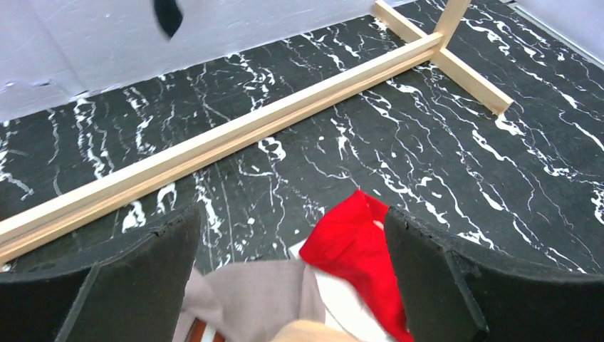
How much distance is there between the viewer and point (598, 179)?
0.373 m

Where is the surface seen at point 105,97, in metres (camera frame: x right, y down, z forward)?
(-0.252, -0.100, 0.402)

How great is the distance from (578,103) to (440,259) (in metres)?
0.522

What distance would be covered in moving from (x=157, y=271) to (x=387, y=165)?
0.310 metres

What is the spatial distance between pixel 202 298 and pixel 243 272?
0.052 metres

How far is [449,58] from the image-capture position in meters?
0.446

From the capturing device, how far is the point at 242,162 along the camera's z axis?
360mm

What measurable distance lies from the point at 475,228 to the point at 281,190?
0.705 ft

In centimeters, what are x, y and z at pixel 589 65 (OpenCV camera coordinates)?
(47.0, -17.4, 48.8)

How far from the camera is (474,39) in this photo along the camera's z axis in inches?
20.09

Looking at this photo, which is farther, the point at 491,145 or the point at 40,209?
the point at 491,145

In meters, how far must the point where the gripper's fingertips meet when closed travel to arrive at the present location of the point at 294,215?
0.181

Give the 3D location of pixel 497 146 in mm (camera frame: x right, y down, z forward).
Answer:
(259, -35, 393)

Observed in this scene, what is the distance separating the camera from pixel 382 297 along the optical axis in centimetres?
25.6

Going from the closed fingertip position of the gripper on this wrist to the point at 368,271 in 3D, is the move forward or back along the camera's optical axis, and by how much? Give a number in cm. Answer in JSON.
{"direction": "forward", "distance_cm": 10.5}

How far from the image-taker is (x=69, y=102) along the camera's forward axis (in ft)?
1.291

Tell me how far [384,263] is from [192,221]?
0.592 feet

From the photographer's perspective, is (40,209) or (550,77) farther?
(550,77)

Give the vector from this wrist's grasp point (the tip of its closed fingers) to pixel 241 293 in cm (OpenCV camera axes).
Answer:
(-4.7, 9.0, 12.6)

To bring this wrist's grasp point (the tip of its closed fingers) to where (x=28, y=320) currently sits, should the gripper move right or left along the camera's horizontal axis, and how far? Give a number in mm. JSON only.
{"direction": "left", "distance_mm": 46}

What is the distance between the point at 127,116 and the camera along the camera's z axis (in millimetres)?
388

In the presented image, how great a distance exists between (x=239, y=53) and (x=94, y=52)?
0.187 m

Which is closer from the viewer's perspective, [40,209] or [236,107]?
[40,209]

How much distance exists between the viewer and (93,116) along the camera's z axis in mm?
385

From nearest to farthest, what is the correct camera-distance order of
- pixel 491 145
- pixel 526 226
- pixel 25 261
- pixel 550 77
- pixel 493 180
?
pixel 25 261 < pixel 526 226 < pixel 493 180 < pixel 491 145 < pixel 550 77

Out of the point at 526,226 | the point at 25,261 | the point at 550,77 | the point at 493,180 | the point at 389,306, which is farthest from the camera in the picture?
the point at 550,77

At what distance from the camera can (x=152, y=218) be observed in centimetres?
31.8
